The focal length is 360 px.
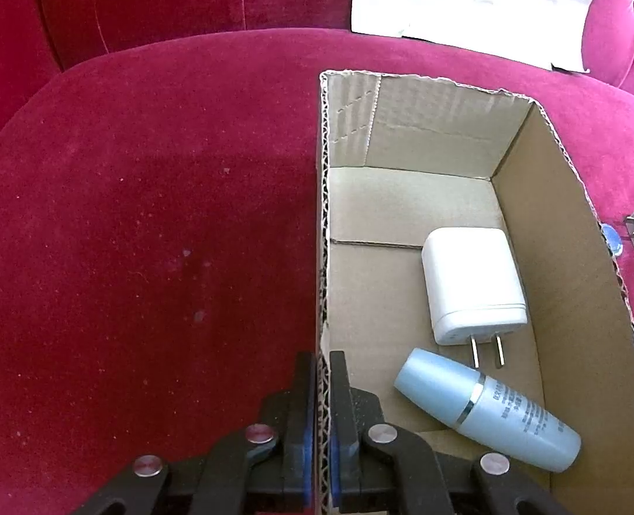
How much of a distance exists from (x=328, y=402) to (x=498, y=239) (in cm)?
11.9

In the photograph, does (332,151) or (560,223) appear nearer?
(560,223)

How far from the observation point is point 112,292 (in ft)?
0.555

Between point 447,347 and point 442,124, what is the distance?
11.6 centimetres

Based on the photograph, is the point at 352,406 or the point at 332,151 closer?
the point at 352,406

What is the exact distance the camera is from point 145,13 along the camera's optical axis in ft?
1.061

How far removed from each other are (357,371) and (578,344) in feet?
0.333

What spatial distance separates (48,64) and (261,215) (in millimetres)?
434

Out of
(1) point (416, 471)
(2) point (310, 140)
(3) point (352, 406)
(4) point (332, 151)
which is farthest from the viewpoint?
(2) point (310, 140)

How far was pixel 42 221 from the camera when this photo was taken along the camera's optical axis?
0.195 meters

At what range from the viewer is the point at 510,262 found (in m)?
0.151

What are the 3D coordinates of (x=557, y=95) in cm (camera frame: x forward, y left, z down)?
(28.8, -25.1, -17.2)

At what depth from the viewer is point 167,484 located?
60mm

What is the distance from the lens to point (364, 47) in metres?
0.307

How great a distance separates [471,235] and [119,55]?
16.32 inches

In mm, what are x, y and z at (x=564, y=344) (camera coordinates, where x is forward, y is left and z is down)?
(134, -114, 39)

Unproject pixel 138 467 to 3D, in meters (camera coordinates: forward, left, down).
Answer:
(0.061, 0.039, 0.045)

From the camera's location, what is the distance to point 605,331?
10.7cm

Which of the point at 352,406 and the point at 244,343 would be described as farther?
the point at 244,343

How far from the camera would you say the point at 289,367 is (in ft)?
0.503

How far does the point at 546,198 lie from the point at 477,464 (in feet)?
0.470

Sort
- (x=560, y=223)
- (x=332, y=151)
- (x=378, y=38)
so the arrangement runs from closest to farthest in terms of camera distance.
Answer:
(x=560, y=223), (x=332, y=151), (x=378, y=38)

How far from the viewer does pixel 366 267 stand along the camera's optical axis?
0.581 feet
